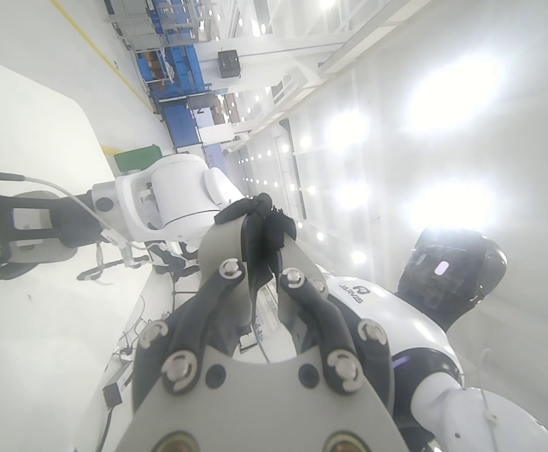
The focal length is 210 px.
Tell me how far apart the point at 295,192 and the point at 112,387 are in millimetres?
5794

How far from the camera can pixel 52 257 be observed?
27.7 centimetres

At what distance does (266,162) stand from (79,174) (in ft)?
22.380

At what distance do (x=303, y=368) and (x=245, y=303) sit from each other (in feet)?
0.129

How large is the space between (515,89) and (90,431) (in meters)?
3.549

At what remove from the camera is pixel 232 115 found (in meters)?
6.341

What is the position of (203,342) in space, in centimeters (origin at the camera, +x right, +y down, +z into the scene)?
(-2.3, 3.8, 7.1)

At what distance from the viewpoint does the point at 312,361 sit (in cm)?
6.8

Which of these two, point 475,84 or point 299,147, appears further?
point 299,147

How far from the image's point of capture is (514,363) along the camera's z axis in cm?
259.5

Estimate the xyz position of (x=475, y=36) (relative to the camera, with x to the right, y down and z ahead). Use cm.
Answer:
(172.5, -163.2, 188.1)

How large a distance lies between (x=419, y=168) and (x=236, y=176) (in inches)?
235.79

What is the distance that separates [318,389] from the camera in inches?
2.42

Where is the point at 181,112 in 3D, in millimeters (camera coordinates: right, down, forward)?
(-2263, -2768, 5131)

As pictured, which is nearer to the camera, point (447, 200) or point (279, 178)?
point (447, 200)

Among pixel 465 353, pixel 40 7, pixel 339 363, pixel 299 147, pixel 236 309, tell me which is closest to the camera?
pixel 339 363

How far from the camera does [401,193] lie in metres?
2.935

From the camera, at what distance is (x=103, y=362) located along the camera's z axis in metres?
0.396

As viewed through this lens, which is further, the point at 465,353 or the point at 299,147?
the point at 299,147

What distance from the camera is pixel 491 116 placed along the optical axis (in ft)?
6.232

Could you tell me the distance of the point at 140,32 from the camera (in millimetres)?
3963

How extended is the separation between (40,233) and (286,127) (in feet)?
20.181

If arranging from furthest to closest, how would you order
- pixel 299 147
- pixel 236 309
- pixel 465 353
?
1. pixel 299 147
2. pixel 465 353
3. pixel 236 309
